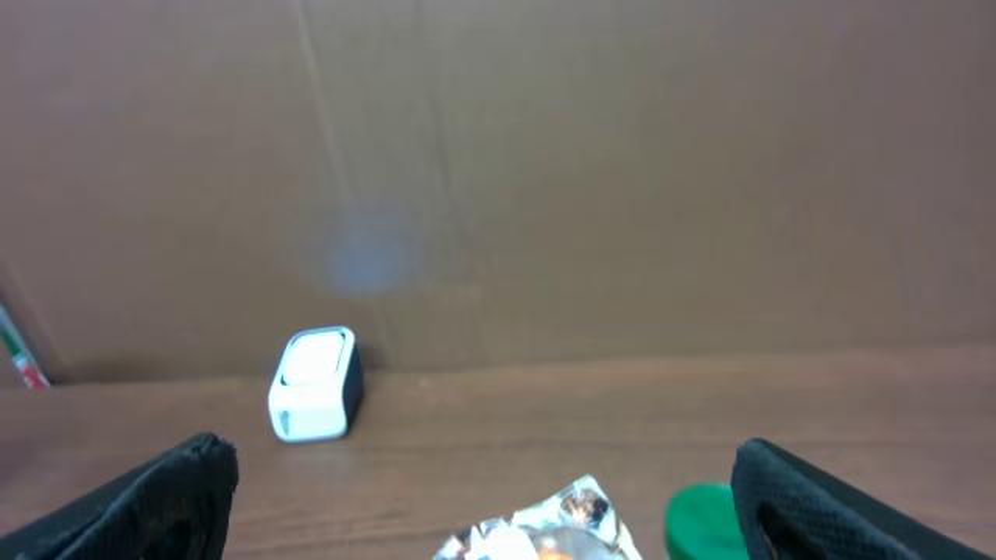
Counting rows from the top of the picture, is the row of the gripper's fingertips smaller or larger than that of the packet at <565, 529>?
Smaller.

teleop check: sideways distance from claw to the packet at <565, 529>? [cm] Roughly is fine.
5 centimeters right.

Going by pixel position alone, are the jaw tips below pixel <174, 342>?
Yep.

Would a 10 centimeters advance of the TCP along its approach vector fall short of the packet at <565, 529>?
Yep.

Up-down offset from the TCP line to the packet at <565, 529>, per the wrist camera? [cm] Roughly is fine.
27 centimeters down.

